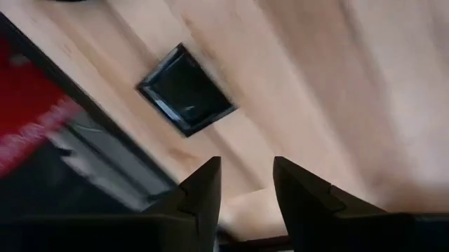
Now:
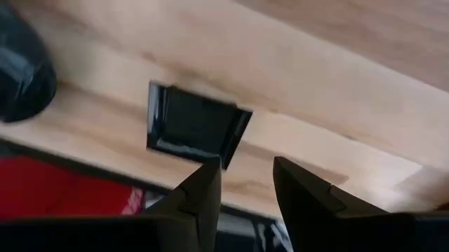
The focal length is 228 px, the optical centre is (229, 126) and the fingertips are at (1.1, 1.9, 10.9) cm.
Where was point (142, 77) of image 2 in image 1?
[171, 33]
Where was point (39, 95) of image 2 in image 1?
out of view
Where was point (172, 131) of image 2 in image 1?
[161, 85]
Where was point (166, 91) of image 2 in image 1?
[185, 56]
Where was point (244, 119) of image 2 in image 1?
[227, 112]
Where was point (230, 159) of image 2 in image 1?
[193, 133]
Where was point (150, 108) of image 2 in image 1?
[162, 59]
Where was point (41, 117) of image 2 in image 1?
[50, 5]
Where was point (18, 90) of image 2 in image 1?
out of view
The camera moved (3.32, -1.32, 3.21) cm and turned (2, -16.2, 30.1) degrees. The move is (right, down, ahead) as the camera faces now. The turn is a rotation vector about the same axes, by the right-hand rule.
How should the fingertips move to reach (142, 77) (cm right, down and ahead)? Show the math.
Same point in image 1: (171, 33)
Lens distortion: small
Without the rotation = (171, 33) rotated by (-2, 16.2, -30.1) degrees = (200, 69)
Parallax in x = 200 − 142 = 58 px
Pixels from centre = 200 − 229 = -29 px
Depth = (focal length × move right − pixels from centre × move ahead) / parallax = (228 × 3.32 − (-29) × 3.21) / 58 = (756.96 − (-93.09)) / 58 = 850.05 / 58 = 14.7 cm
Right of the camera = (x − centre x) × depth / focal length = (142 − 229) × 14.7 / 228 = -5.6 cm
Down from the camera = (y − centre y) × depth / focal length = (77 − 126) × 14.7 / 228 = -3.2 cm
Offset = (right, down, depth) − fingertips = (-5.6, -3.2, 14.7) − (1.1, 1.9, 10.9) = (-6.7, -5.1, 3.8) cm
Would closing now pinch that exact spot? no
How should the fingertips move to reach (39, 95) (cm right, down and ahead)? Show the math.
Same point in image 1: out of view, so can't triangulate
Depth by eye ≈ 13.5 cm
Right of the camera ≈ -11.4 cm
Down from the camera ≈ -1.8 cm
Offset = (right, down, depth) − fingertips = (-11.4, -1.8, 13.5) − (1.1, 1.9, 10.9) = (-12.5, -3.7, 2.6) cm
Would closing now pinch that exact spot? no
